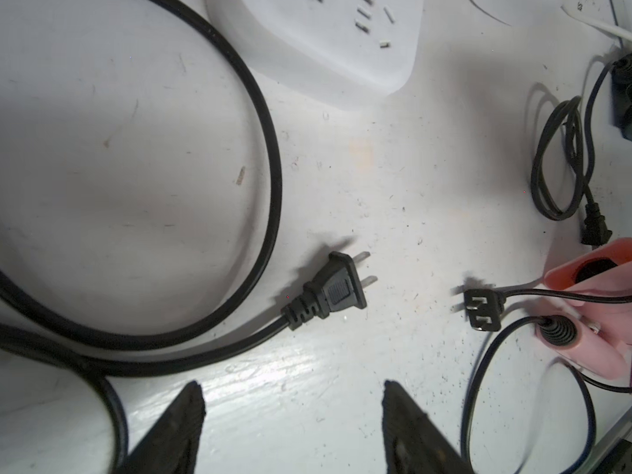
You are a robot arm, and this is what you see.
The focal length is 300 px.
Pixel column 65, row 262 appears at a camera distance of 9.5 centimetres.
Of pixel column 232, row 361 and pixel column 592, row 364, the lower depth value goes to pixel column 232, row 361.
Of the two, the loose plug @ column 337, row 289 and pixel column 33, row 126, the one nearest the camera is pixel column 33, row 126.
In camera coordinates, pixel column 230, row 217 has a depth of 12.7 centimetres.
Between pixel column 610, row 310 and pixel column 21, row 72, the more distant from the lens is pixel column 610, row 310.
Measured in 3D, the distance from the loose plug @ column 337, row 289 to pixel column 610, row 310 is 28.2 centimetres.
